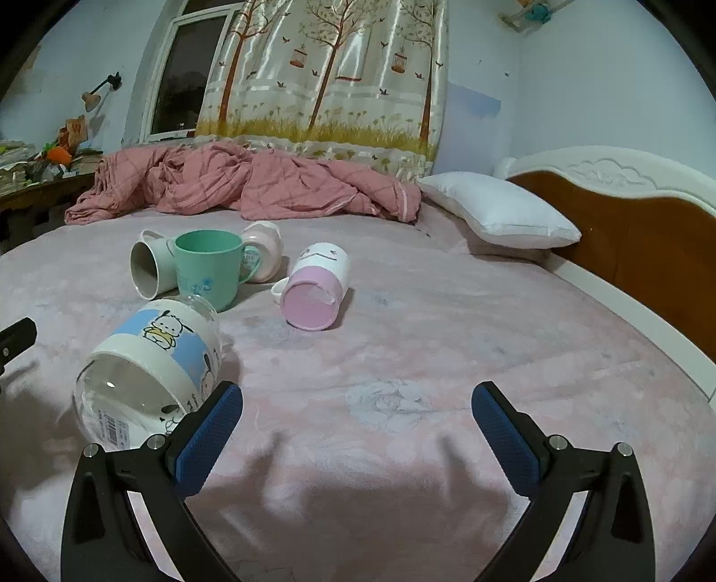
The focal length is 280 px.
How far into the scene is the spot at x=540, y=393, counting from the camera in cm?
About 22.4 cm from the camera.

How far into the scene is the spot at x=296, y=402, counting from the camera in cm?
About 19.1 cm from the camera.

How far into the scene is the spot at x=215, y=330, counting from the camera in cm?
About 17.6 cm from the camera.

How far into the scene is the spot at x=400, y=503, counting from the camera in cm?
About 12.0 cm from the camera.

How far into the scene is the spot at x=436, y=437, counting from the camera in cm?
About 16.8 cm from the camera.

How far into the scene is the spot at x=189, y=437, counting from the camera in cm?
About 6.5 cm from the camera.

